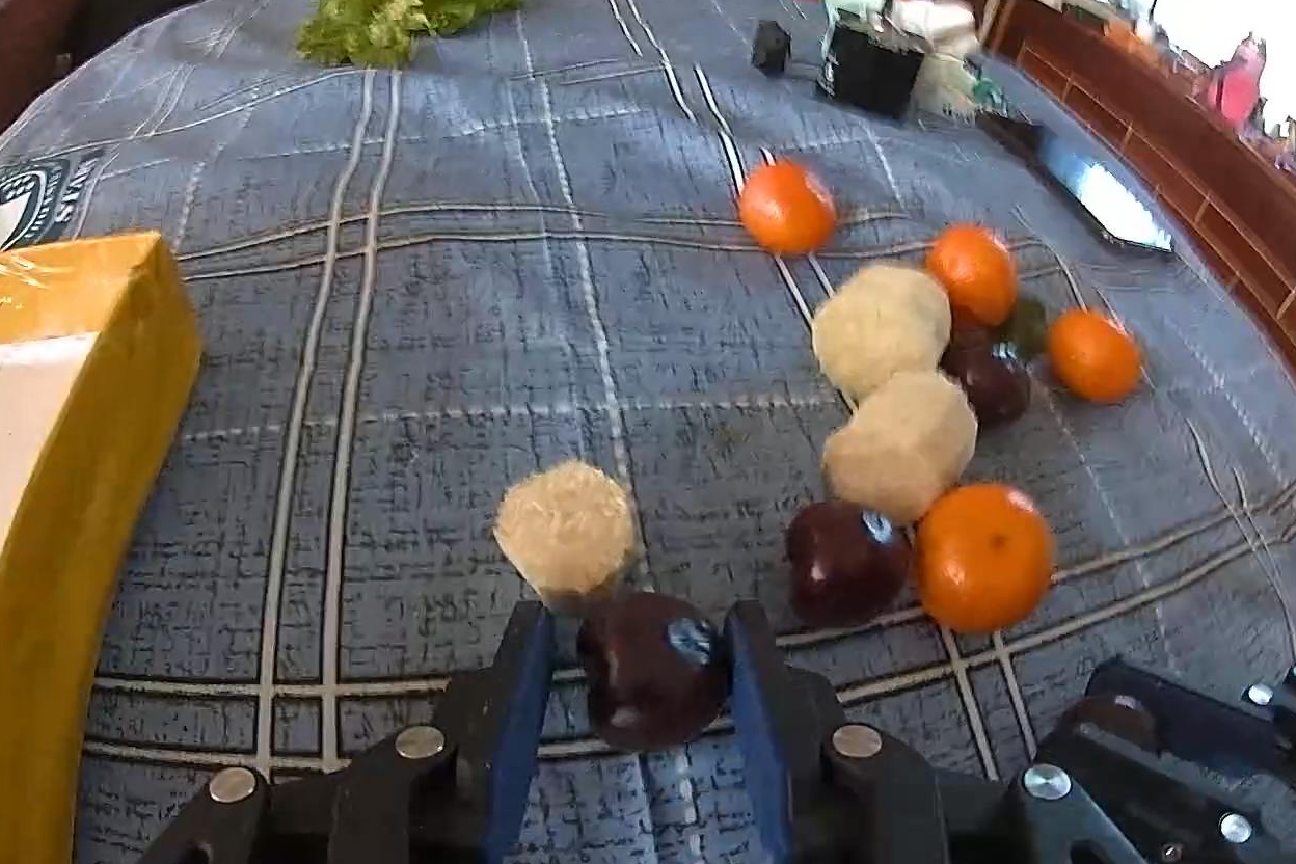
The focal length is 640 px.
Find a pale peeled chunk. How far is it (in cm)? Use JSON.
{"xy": [566, 529], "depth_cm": 12.6}
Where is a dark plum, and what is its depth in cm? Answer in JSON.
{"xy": [654, 674], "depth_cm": 10.6}
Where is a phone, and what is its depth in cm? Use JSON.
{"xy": [1106, 196], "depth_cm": 30.4}
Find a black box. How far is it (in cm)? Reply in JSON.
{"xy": [867, 66], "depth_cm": 29.1}
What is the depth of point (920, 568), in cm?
13.3
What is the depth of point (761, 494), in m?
0.155
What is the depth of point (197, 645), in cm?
11.1
